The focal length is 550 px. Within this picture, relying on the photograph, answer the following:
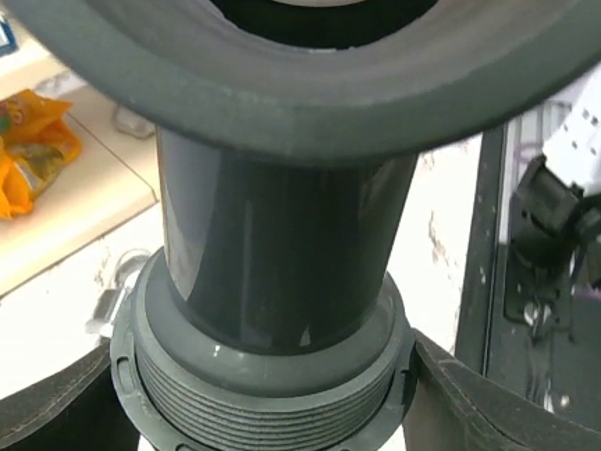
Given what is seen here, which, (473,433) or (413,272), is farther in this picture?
(413,272)

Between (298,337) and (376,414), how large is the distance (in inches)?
1.12

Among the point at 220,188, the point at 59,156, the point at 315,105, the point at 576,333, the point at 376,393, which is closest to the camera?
the point at 315,105

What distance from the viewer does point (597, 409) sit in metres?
0.52

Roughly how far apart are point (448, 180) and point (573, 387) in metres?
0.30

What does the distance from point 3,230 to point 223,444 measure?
609 mm

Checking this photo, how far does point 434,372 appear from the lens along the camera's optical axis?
0.11m

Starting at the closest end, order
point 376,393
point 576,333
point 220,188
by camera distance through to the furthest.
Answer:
point 220,188 < point 376,393 < point 576,333

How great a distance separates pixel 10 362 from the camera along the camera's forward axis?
1.762 ft

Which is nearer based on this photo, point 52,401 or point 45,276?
point 52,401

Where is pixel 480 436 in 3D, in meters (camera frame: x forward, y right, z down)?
(0.079, 0.027, 0.032)

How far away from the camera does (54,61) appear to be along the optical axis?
495mm

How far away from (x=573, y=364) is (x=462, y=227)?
20.4 centimetres

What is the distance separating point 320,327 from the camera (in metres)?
0.10

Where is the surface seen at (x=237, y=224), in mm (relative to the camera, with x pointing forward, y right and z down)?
(83, -10, 0)

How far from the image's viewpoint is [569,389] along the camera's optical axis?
0.54 metres

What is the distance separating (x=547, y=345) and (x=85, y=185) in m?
0.56

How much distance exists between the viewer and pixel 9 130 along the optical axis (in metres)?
0.63

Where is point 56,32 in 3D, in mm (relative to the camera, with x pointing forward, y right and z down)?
(48, -21, -17)

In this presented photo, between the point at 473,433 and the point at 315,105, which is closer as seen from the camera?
the point at 315,105

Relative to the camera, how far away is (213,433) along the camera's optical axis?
9.9cm

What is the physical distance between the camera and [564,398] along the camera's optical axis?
52.8 cm

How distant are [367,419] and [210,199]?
5.7 centimetres
